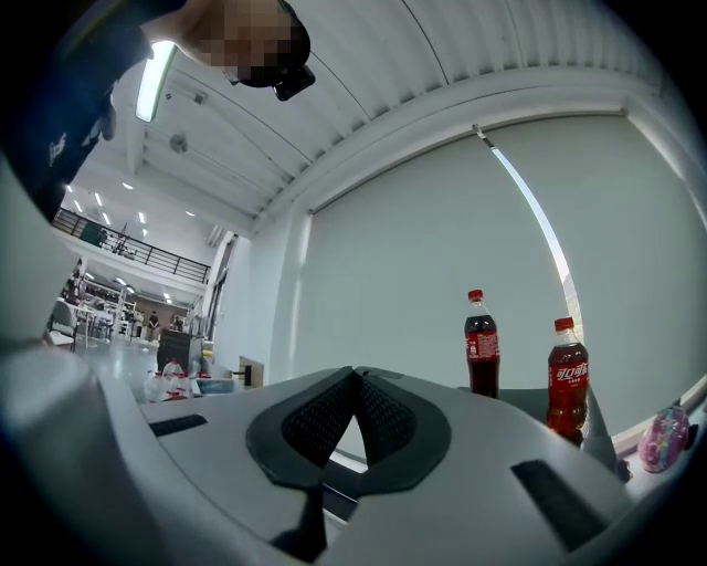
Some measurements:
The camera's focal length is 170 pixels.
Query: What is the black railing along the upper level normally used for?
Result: It keeps people from falling off the edge of the raised level.
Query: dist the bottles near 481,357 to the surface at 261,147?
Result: about 211cm
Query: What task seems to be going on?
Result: Possibly getting ready to grasp an item
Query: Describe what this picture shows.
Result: A fisheye view past a gripper's black fingertips shows two cola bottles with red caps near a pale wall or blind, a person in dark clothing leaning in at the upper left, and a large bright indoor space behind.
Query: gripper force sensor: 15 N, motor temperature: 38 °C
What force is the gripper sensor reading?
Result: The gripper force sensor reads 15 N.
